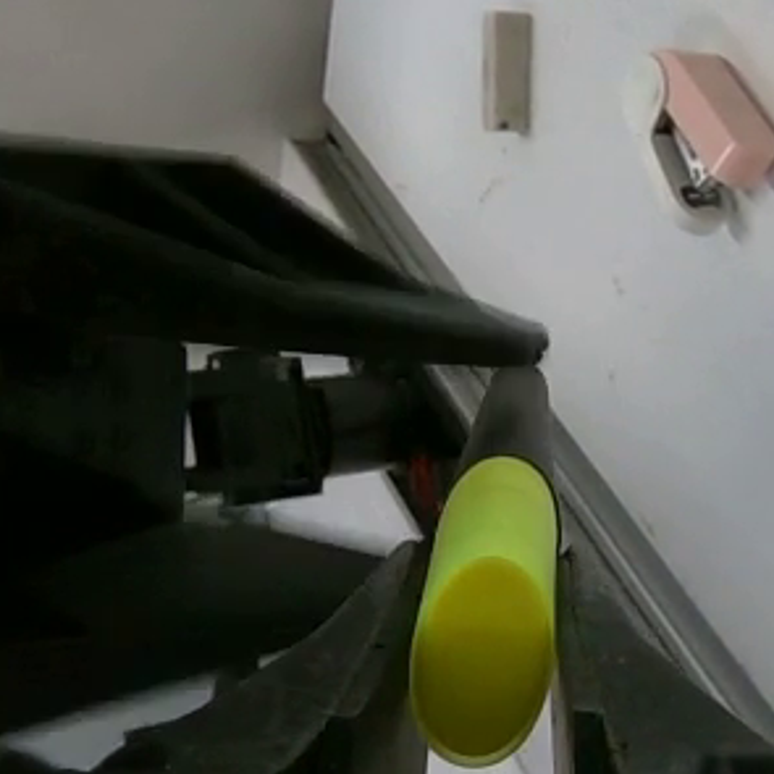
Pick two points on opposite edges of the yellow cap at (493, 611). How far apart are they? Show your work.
True span ≈ 1.5 cm
Edge pixels: (422, 610), (555, 612)
Apparent span = √((555 − 422)² + (612 − 610)²) = 133 px
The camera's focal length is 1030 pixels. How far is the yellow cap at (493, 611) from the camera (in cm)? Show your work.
Depth = focal length × true span / apparent span = 1030 × 1.5 / 133 = 11.6 cm
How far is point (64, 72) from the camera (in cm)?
70.3
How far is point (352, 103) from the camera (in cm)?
69.7
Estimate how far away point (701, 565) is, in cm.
41.6
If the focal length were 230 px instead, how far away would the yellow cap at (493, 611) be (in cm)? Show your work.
Depth = focal length × true span / apparent span = 230 × 1.5 / 133 = 2.6 cm
